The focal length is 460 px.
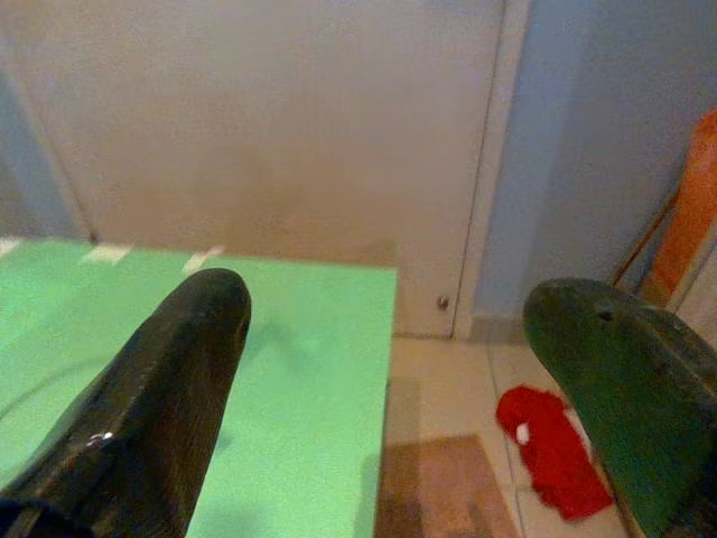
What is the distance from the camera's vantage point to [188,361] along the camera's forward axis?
69 mm

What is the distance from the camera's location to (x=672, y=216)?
0.802m

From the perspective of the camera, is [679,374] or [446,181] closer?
[679,374]

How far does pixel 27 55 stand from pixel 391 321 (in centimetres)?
91.4

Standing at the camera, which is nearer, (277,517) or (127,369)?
(127,369)

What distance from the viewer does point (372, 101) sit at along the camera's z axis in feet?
2.743

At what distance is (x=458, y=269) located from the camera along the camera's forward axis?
3.334 feet

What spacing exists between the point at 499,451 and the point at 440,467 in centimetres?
12.4

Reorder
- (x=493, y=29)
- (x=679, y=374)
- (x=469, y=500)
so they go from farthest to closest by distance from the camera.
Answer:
1. (x=469, y=500)
2. (x=493, y=29)
3. (x=679, y=374)

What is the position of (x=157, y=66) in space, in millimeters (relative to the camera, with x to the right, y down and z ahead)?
(-375, -377, 850)

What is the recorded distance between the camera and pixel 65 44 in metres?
0.852

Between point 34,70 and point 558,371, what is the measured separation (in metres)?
1.118

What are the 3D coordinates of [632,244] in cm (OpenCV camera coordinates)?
(56.4, -4.4, 91.8)

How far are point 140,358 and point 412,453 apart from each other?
927 mm

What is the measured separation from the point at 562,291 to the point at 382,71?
2.616 ft

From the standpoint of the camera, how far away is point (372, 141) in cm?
87.8

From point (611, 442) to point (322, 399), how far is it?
0.315 m

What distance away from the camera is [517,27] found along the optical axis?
736mm

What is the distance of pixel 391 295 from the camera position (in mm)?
492

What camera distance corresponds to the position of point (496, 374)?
3.398 feet

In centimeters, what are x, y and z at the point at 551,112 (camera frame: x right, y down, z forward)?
(35.1, -27.5, 80.6)

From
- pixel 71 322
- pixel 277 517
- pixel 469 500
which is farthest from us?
pixel 469 500

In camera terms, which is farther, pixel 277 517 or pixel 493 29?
pixel 493 29
